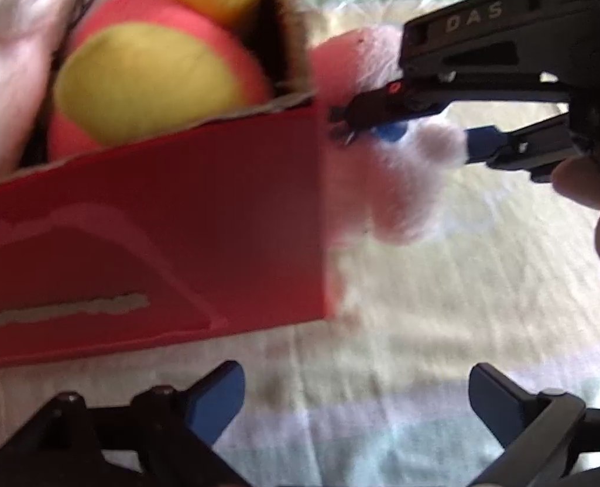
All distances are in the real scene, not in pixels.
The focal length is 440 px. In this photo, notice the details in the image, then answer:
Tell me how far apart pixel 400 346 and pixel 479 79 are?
121mm

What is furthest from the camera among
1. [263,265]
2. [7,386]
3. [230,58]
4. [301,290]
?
[7,386]

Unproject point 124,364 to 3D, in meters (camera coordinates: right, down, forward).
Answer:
(-0.088, 0.057, 0.196)

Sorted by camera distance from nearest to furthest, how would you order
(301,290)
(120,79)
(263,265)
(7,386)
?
(120,79), (263,265), (301,290), (7,386)

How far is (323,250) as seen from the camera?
5.79 inches

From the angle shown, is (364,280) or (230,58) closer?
(230,58)

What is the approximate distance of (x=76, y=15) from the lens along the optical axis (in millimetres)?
137

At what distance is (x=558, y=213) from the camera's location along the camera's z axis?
0.731 ft

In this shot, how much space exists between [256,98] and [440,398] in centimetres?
14.7

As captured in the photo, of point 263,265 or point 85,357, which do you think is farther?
point 85,357

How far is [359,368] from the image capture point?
0.189 metres

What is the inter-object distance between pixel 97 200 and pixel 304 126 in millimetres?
55

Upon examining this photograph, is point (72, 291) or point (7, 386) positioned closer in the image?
point (72, 291)

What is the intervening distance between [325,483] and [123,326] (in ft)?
0.353

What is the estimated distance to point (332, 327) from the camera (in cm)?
20.0

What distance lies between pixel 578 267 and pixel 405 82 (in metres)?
0.143

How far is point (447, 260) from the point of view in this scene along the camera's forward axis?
21.3 centimetres

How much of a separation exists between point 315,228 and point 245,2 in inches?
3.04

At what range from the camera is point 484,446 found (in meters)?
0.166

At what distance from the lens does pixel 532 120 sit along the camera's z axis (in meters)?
0.261

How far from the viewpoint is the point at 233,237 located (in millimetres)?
129

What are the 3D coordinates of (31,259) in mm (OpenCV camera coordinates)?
(-84, 4, 116)

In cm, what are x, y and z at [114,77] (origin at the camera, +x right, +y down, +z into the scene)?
(-3.9, -3.4, 7.9)
